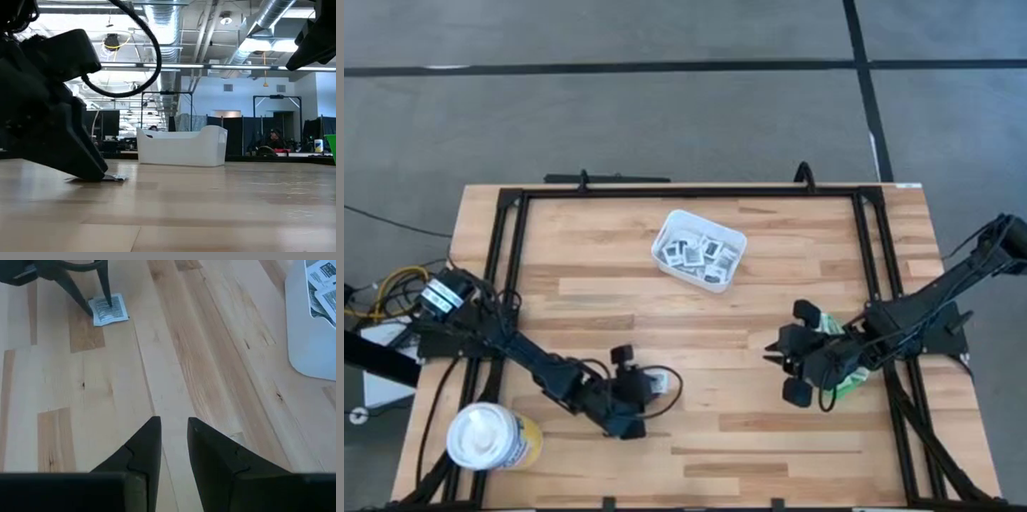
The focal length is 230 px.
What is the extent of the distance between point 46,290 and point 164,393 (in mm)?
250

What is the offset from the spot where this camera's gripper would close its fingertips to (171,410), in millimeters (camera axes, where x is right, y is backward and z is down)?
(0, -150, 9)

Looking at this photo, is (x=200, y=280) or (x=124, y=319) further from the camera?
(x=200, y=280)

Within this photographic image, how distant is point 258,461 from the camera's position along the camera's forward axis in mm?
66

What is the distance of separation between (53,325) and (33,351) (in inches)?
1.80

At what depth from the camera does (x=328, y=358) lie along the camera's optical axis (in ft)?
0.80

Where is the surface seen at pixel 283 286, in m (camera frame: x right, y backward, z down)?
(0.173, -0.352, -0.150)

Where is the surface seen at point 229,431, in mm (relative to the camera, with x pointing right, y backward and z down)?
(67, -251, 50)

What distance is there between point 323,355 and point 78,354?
0.919ft

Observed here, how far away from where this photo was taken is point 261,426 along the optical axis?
254 mm

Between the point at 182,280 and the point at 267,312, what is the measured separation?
0.443 ft

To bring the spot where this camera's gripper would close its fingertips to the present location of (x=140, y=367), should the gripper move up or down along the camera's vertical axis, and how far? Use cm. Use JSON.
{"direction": "up", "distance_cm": 4.2}

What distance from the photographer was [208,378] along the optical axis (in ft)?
0.92

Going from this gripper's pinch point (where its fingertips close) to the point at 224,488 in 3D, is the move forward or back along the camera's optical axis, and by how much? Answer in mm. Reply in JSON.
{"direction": "back", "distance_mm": 43}

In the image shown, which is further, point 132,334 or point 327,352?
point 132,334

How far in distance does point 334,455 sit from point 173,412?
6.75 inches

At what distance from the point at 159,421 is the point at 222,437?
2.8cm

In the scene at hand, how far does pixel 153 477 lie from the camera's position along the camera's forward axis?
2.83 inches

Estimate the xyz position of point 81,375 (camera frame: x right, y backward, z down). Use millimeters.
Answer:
(-107, -276, -13)

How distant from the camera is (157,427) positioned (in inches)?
3.66

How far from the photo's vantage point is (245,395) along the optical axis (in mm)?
271

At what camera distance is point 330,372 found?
0.874 feet

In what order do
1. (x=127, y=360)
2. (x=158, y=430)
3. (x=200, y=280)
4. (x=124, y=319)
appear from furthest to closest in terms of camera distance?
(x=200, y=280) > (x=124, y=319) > (x=127, y=360) > (x=158, y=430)

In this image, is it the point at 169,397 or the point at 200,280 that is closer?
the point at 169,397

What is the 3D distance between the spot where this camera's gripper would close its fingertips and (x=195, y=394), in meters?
0.16

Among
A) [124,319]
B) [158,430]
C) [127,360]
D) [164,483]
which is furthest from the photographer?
[124,319]

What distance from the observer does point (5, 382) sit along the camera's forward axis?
0.27m
